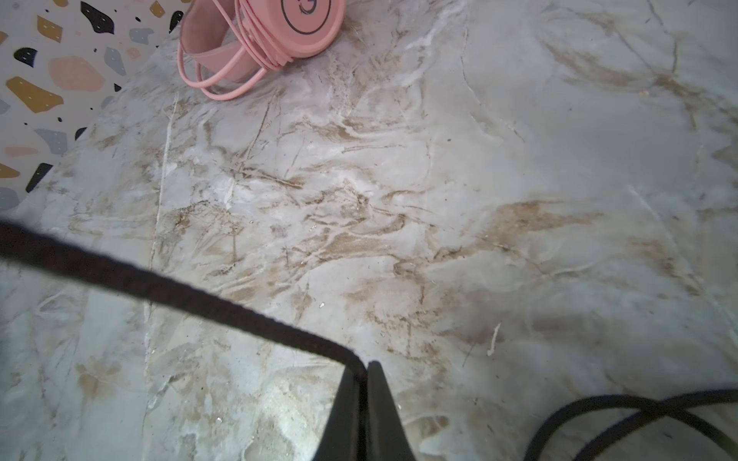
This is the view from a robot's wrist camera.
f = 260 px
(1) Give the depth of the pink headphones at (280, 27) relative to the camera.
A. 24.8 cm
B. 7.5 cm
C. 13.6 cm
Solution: A.
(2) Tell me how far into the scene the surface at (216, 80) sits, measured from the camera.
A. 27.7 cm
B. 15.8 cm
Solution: A.
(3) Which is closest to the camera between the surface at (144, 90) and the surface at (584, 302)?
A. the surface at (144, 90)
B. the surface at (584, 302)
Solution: B.
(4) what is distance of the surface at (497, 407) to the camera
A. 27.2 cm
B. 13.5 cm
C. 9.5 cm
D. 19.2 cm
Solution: B.
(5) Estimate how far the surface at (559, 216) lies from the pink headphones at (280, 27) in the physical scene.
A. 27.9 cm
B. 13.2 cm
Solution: A.
